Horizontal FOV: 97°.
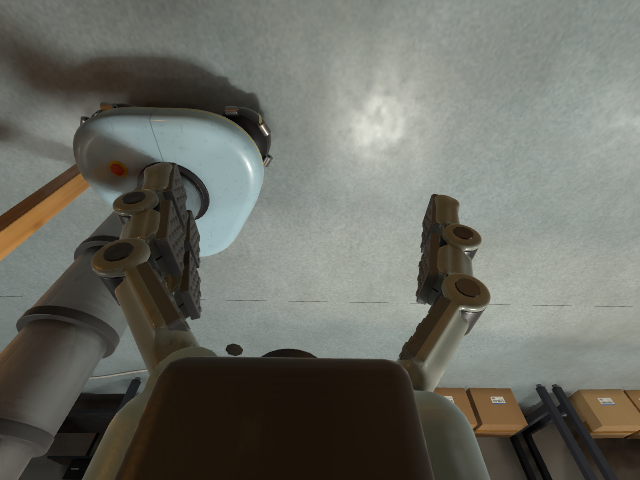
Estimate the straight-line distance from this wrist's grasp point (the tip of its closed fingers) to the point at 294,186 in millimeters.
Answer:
987

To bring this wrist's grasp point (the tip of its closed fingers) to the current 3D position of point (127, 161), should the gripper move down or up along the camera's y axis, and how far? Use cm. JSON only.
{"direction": "up", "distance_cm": 19.3}

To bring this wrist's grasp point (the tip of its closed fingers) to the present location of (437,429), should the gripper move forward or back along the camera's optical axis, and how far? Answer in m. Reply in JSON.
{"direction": "back", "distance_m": 0.096}

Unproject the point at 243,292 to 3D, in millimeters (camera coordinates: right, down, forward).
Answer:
(-408, 280, 1525)

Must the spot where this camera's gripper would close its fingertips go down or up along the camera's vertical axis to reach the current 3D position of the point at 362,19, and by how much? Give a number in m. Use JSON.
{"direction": "up", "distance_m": 0.581}

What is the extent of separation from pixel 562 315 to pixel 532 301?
0.895ft

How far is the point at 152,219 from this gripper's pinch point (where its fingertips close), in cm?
7.1

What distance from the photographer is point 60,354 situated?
1.362 ft

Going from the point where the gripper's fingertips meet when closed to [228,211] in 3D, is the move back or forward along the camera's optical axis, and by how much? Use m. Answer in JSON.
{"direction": "forward", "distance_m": 0.725}

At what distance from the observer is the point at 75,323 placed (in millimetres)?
446

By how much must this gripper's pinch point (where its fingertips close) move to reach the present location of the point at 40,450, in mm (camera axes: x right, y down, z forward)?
(-364, 295, 233)

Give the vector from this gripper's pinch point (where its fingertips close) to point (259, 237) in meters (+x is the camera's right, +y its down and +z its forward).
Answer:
(-0.265, 0.006, 1.132)

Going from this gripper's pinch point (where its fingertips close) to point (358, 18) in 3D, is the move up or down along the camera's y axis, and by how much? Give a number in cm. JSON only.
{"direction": "up", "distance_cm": 58.3}

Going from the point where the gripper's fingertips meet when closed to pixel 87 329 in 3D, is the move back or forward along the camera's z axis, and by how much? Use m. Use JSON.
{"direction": "forward", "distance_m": 0.311}

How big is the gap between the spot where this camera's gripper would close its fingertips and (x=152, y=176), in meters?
0.07

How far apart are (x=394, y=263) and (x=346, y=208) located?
408 millimetres

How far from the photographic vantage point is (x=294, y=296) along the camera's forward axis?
1548 mm

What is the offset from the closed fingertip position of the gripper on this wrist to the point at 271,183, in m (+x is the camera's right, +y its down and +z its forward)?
(-0.181, -0.200, 0.956)

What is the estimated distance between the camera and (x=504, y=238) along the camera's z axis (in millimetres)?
1283

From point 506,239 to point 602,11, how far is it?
80.6 centimetres
